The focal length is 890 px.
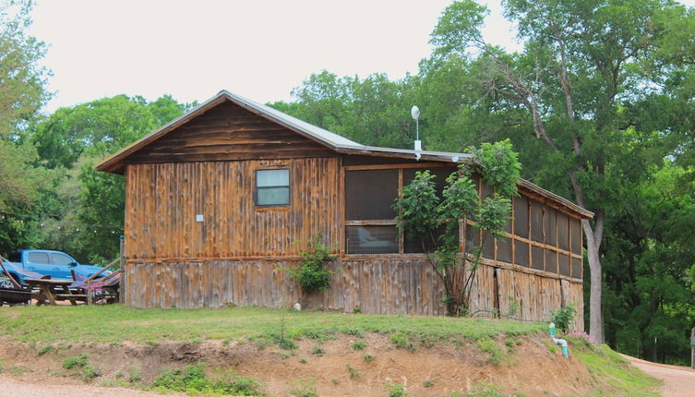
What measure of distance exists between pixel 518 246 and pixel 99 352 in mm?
13175

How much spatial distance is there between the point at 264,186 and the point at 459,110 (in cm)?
2024

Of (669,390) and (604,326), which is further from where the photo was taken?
(604,326)

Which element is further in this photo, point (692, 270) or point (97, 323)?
point (692, 270)

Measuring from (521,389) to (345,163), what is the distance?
332 inches

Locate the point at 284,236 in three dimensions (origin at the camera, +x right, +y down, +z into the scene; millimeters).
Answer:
(-1637, 999, 23266)

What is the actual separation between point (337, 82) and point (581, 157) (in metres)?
25.1

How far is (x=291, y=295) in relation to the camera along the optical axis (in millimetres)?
23047

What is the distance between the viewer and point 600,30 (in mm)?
39562

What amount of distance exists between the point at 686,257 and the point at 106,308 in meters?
31.4

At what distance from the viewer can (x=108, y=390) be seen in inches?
615

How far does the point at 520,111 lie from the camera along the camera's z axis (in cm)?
4166

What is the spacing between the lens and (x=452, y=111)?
138 feet

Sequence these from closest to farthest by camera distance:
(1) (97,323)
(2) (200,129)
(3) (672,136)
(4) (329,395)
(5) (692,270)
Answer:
1. (4) (329,395)
2. (1) (97,323)
3. (2) (200,129)
4. (3) (672,136)
5. (5) (692,270)

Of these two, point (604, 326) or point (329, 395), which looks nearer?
point (329, 395)

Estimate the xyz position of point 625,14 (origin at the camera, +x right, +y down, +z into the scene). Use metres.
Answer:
(11.95, -7.92, 38.38)

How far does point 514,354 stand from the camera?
17.4 metres

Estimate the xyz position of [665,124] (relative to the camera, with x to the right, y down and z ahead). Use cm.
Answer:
(1356, -317, 3809)

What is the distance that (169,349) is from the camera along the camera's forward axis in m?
17.2

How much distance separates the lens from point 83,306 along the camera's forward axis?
2494cm

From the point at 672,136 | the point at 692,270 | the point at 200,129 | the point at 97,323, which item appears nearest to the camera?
the point at 97,323

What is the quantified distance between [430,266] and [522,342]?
4.57 m

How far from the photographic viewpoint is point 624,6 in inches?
1513
